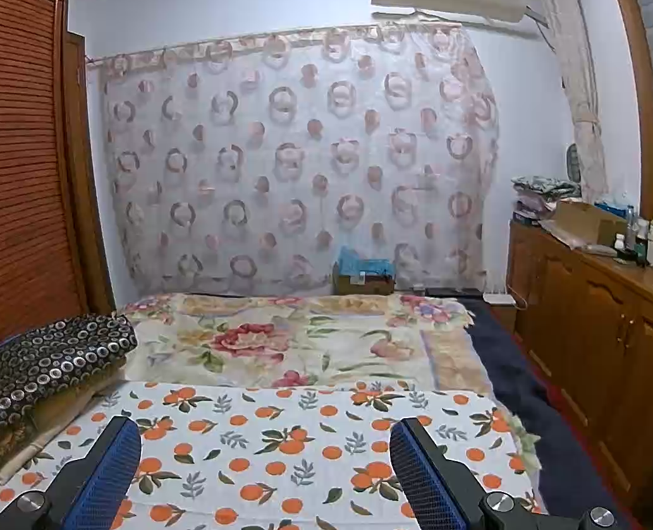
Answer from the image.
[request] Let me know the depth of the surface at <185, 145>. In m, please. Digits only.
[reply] 2.02
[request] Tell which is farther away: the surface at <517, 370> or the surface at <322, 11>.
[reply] surface at <322, 11>
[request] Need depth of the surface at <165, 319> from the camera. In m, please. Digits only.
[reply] 1.21
